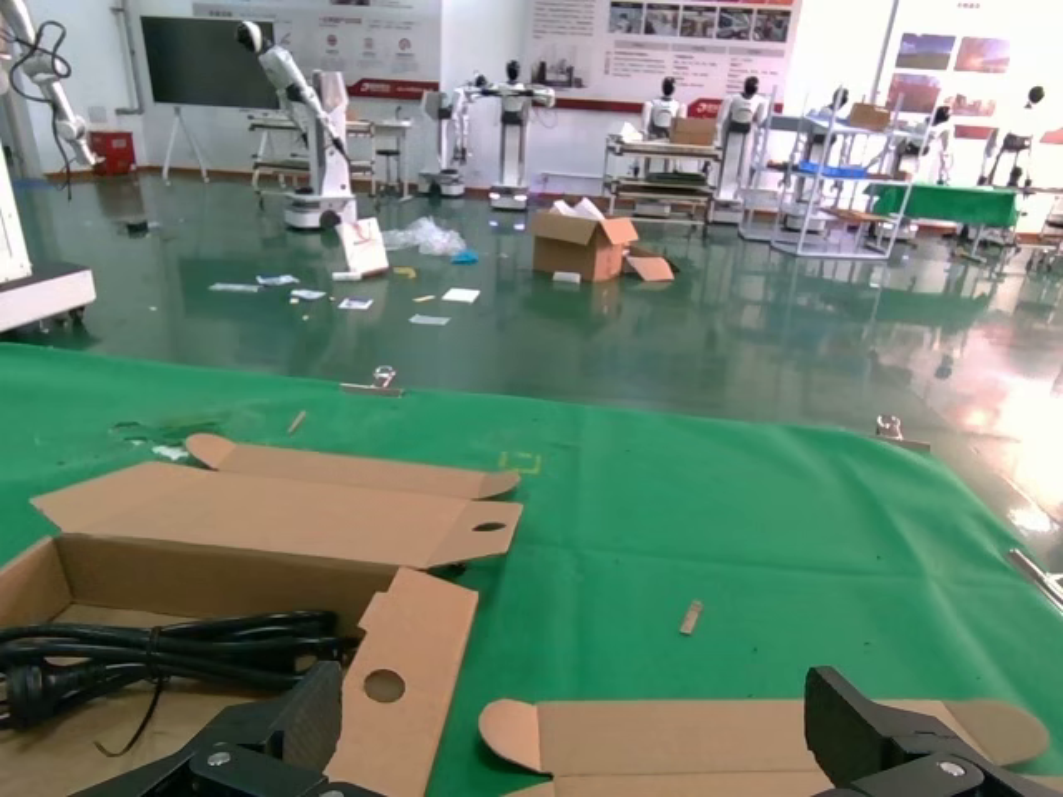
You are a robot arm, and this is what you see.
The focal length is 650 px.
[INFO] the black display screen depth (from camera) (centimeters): 537.6
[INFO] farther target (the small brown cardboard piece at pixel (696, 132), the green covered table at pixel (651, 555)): small brown cardboard piece
